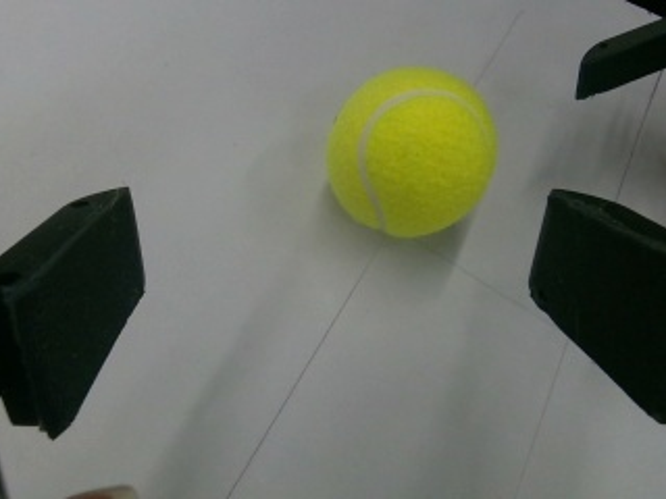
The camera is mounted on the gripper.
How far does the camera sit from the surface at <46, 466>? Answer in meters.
~0.144 m

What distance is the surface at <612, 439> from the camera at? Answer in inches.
~7.5 in

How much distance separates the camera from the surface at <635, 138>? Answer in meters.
~0.268 m

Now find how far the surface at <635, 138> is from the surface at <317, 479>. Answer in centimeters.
~25.5 cm

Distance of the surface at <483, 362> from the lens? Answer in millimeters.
~192 mm

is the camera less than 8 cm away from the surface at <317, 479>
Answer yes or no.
no

